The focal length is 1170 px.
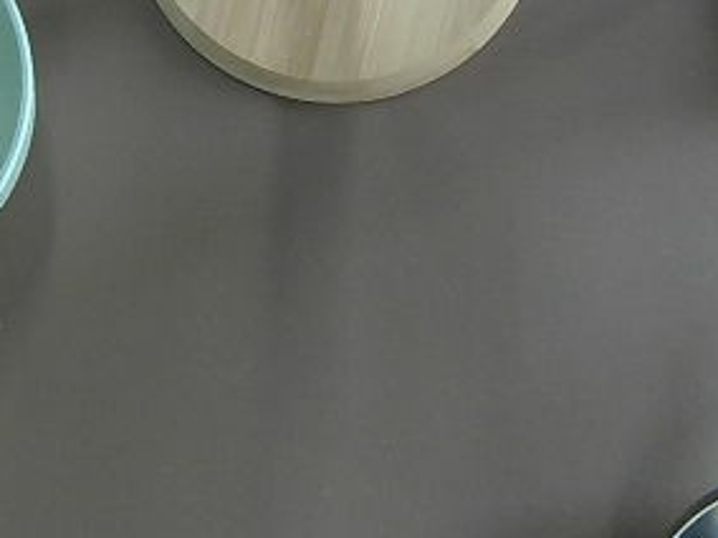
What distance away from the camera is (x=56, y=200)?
41.3 cm

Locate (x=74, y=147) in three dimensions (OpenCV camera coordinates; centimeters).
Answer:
(-10.2, -4.3, 41.5)

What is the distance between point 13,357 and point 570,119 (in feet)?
0.700

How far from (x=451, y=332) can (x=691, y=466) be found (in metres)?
0.093

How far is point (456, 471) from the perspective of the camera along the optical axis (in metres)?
0.402

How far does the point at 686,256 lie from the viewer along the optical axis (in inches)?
16.28

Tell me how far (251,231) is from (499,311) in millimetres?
92

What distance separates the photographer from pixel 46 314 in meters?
0.407

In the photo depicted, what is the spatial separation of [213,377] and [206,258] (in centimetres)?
4.2

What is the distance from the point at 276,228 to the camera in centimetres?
41.2

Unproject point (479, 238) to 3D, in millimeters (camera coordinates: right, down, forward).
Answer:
(42, -11, 413)

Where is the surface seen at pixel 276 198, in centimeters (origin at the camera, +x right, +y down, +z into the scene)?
(-2.9, -2.5, 41.4)

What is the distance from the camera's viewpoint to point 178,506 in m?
0.399

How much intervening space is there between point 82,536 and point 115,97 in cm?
15.4

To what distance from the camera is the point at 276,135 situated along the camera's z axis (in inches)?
16.42

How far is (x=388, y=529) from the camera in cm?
39.9

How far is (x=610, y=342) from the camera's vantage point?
409 mm

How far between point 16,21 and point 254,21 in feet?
0.283
